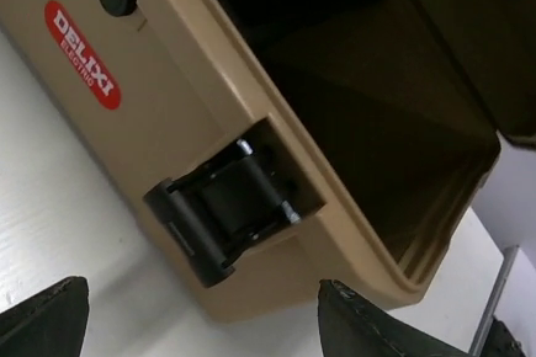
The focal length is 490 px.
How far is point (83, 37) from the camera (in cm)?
28.6
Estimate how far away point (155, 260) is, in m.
0.368
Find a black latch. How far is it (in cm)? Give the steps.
Location: (222, 208)
Edges: (177, 241), (277, 172)
Span in the image = sqrt((277 - 177)^2 + (241 - 172)^2) = 121 px
Actual span: about 5.3 cm
Depth = focal length * actual span / span in the image = 490 * 5.3 / 121 = 21.5 cm
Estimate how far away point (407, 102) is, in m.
0.381
